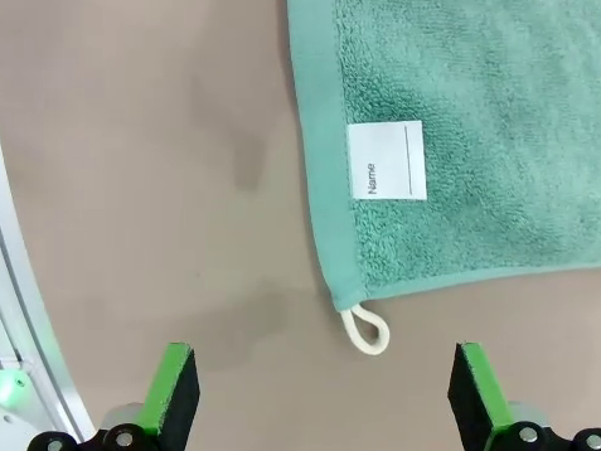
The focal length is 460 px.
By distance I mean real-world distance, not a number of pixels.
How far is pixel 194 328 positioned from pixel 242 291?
0.103 feet

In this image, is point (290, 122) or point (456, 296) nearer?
point (290, 122)

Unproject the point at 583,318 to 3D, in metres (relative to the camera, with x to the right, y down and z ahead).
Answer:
(0.168, 0.054, 0.232)

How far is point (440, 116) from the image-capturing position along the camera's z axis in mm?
184

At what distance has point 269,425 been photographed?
23.9cm

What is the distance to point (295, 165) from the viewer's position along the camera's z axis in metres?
0.189

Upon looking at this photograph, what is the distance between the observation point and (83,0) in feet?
0.516

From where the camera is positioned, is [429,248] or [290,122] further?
[429,248]

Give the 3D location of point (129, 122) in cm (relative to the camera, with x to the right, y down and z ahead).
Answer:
(-7.1, -4.2, 17.7)

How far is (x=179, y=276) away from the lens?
0.203m

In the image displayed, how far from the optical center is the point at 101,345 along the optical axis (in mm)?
214

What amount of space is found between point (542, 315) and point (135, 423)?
0.219 metres

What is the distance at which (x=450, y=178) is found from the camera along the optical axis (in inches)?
7.53

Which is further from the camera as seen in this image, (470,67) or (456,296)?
(456,296)

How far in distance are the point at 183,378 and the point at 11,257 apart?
0.303 m

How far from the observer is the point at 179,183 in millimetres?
188

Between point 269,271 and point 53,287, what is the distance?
0.352ft

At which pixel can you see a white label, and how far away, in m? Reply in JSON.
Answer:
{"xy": [387, 160], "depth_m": 0.187}
